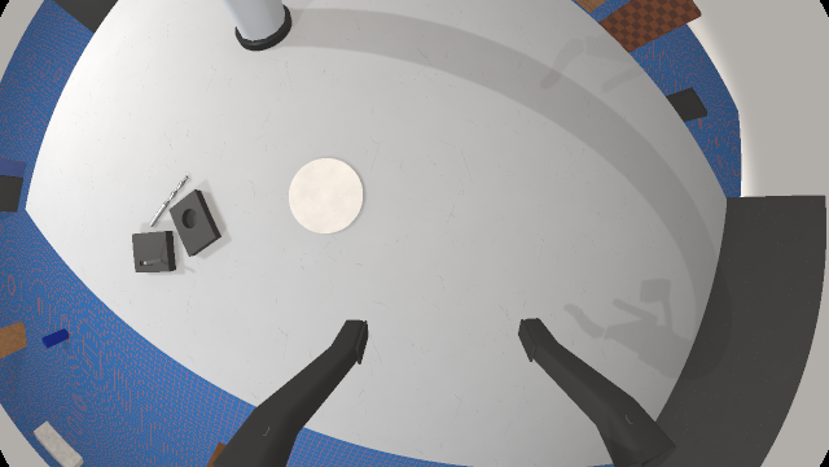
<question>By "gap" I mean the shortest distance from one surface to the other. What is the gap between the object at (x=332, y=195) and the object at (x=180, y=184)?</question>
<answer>~16.0 cm</answer>
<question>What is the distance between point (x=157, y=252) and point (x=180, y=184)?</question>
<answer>~10.2 cm</answer>
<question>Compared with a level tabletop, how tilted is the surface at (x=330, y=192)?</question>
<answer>~0°</answer>
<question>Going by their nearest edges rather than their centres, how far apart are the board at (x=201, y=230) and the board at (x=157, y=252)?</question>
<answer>~1.9 cm</answer>
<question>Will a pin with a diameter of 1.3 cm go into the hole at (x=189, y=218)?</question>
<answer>yes</answer>
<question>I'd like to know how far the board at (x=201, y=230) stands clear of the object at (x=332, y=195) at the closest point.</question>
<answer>~11.0 cm</answer>
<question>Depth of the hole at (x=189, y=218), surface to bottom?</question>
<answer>~1.3 cm</answer>
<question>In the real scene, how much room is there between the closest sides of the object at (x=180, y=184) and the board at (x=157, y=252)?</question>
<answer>~0.8 cm</answer>
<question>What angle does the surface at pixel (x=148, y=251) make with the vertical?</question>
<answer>~90°</answer>
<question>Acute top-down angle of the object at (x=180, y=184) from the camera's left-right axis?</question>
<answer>~43°</answer>
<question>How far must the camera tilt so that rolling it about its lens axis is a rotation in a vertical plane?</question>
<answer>~78°</answer>
